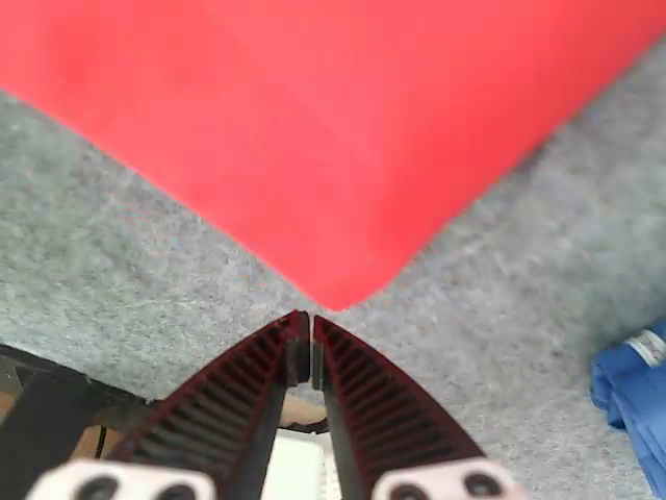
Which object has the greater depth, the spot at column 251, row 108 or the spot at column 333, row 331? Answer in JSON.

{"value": "spot at column 251, row 108"}

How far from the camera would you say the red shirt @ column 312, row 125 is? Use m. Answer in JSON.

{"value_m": 0.160}

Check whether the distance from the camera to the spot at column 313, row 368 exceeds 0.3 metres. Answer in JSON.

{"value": false}

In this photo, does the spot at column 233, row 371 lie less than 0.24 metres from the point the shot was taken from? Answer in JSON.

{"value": true}

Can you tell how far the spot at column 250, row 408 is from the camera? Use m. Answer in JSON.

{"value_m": 0.095}

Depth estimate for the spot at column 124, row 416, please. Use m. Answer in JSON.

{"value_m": 0.272}

